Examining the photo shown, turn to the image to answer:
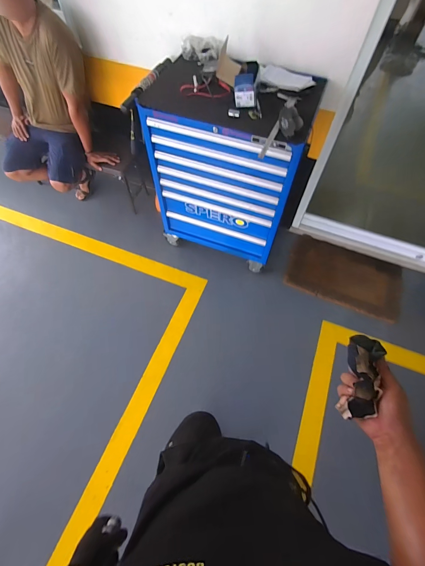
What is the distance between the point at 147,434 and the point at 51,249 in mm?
1243

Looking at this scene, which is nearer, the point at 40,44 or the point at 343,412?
the point at 343,412

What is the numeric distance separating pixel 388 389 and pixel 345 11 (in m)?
1.322

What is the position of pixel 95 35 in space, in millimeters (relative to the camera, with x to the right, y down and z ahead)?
(-567, -1204, 1336)

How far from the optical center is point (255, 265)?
5.461ft

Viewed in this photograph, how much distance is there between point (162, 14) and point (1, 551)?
8.020 feet

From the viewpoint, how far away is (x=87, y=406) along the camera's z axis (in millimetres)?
1635

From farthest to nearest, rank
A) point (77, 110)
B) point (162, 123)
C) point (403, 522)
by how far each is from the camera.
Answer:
point (77, 110) → point (162, 123) → point (403, 522)

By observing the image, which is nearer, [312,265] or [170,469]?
[170,469]

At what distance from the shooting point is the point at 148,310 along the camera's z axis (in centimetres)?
177.9

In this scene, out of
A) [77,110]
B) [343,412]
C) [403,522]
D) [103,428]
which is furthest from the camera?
[103,428]

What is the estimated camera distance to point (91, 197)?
201.0 cm

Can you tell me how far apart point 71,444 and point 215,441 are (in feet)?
4.262

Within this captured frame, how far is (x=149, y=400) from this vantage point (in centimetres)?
142.3

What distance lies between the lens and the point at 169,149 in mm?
1208

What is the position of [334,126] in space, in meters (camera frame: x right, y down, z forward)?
(0.566, -0.727, 1.273)

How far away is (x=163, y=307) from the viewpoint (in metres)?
1.757

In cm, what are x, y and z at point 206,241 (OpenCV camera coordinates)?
(-3.9, -24.9, 166.1)

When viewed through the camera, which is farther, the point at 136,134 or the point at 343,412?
the point at 136,134

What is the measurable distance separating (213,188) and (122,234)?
1.070 meters

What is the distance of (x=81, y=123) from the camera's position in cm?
147.6

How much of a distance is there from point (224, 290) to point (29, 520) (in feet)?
4.831

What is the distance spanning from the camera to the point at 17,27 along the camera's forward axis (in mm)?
1184
